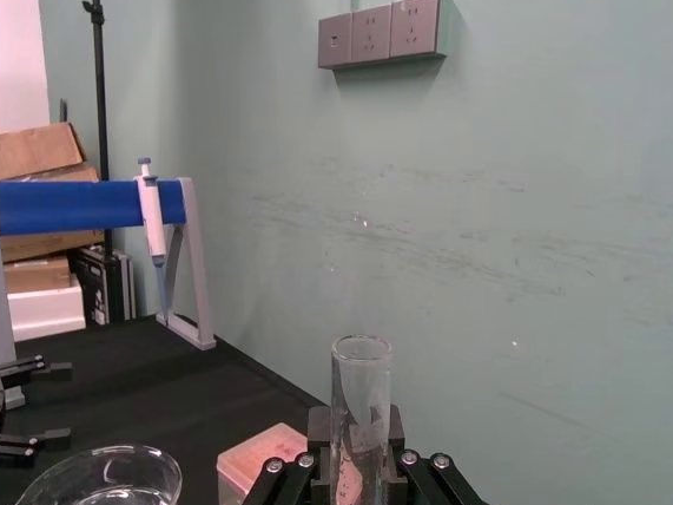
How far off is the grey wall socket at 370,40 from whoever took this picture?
0.794 m
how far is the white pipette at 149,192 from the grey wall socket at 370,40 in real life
0.450 m
